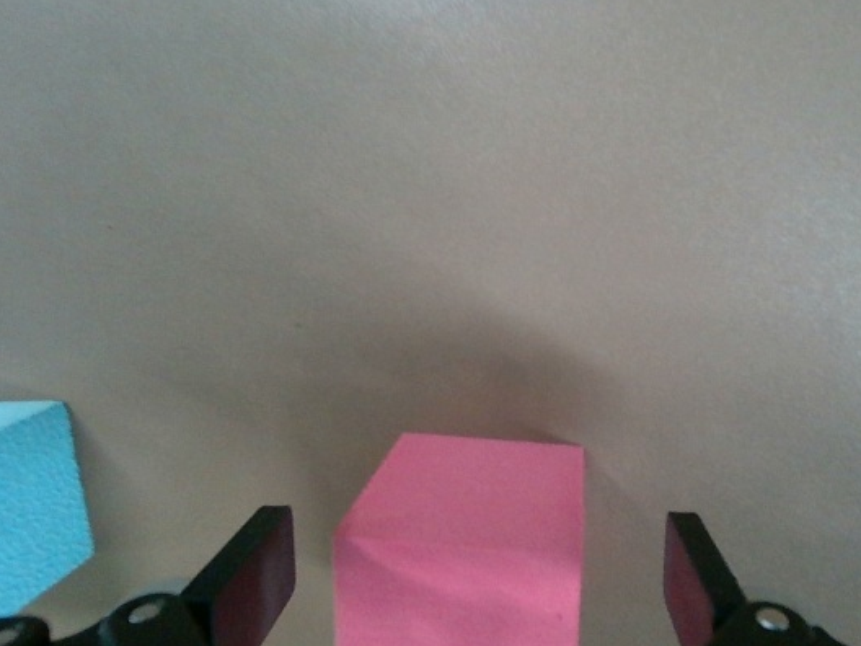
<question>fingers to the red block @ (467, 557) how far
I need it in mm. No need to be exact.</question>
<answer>around 19 mm</answer>
